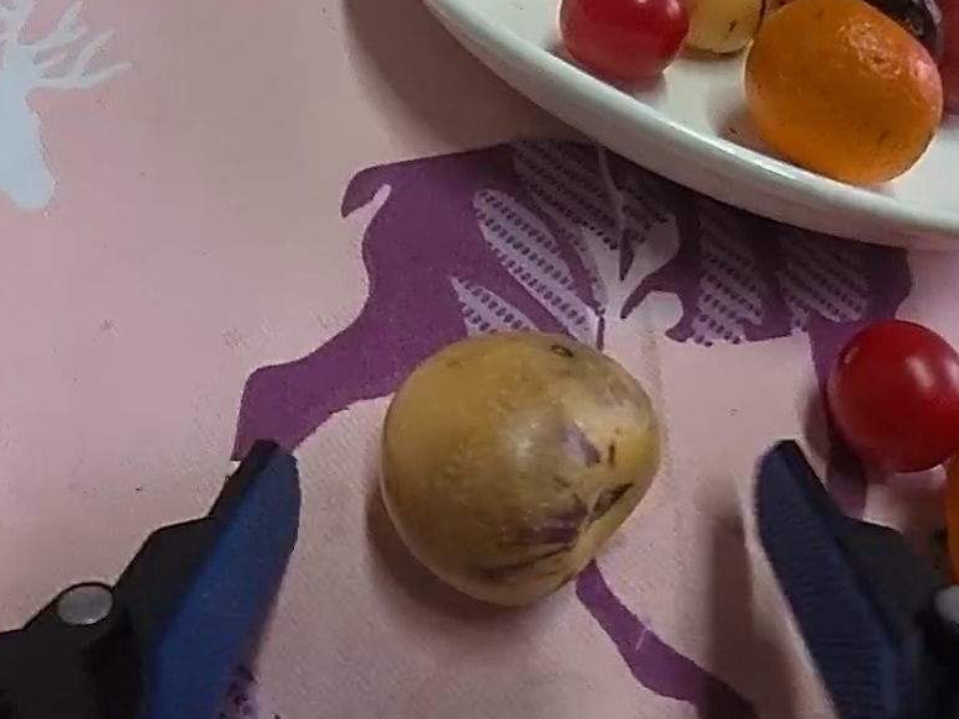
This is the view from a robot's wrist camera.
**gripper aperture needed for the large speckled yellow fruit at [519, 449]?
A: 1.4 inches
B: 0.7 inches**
A: 1.4 inches

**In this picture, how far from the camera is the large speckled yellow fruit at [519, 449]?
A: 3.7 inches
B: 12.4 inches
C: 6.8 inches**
A: 3.7 inches

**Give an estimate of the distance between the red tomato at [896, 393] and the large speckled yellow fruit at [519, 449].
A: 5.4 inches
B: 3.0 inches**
B: 3.0 inches

